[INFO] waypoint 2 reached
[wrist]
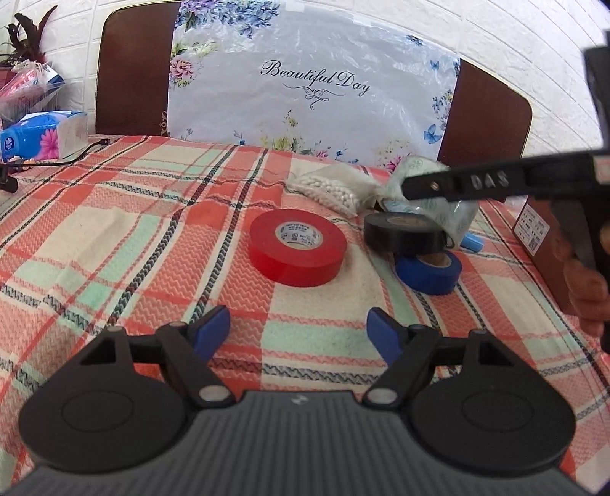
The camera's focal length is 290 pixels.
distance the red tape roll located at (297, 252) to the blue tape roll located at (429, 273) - 99 millimetres.
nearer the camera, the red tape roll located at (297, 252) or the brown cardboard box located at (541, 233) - The red tape roll.
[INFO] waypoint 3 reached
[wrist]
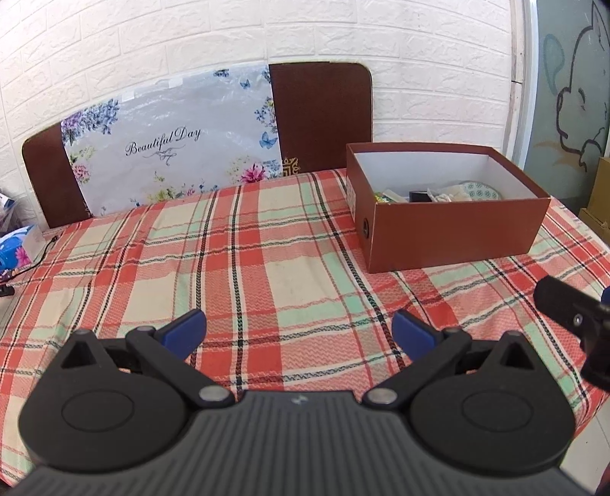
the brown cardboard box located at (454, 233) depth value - 303 millimetres.
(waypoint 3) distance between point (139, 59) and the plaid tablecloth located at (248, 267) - 468 millimetres.
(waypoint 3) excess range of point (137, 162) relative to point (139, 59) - 101 millimetres.
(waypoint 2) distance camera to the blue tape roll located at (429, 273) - 194 millimetres.
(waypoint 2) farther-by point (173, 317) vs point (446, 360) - 63 millimetres.
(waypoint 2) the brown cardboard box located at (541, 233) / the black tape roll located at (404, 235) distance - 250 millimetres.
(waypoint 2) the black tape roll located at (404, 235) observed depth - 207 millimetres.
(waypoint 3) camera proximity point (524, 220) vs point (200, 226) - Point (524, 220).
